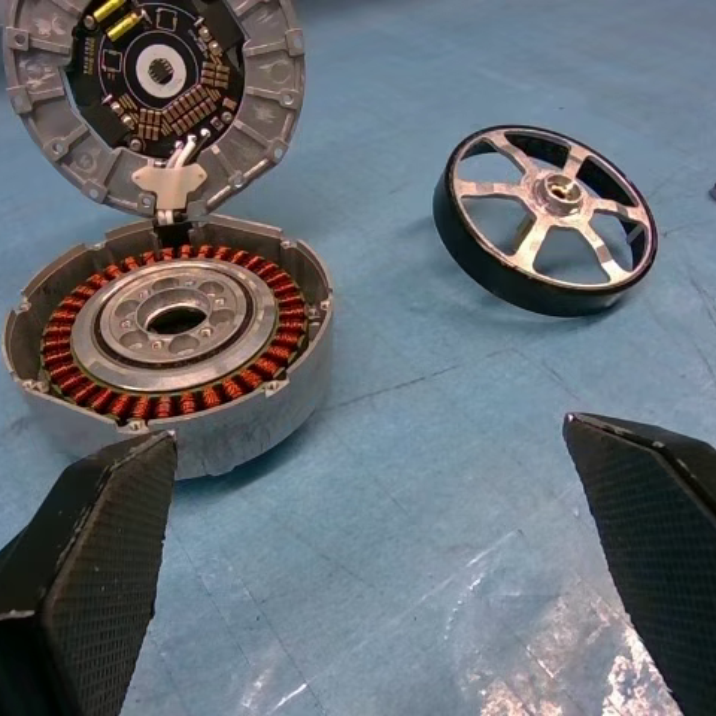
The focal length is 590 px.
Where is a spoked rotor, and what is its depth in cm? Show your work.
Location: (548, 220)
Edge pixels: (443, 172), (646, 273)
Span in pixels = sqrt((646 - 443)^2 + (273 - 172)^2) = 227 px
Actual span ≈ 8.0 cm
Depth = focal length * actual span / span in pixels = 590 * 8.0 / 227 = 20.8 cm
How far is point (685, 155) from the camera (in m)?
0.286
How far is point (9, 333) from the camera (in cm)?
15.7
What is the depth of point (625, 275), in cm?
20.5
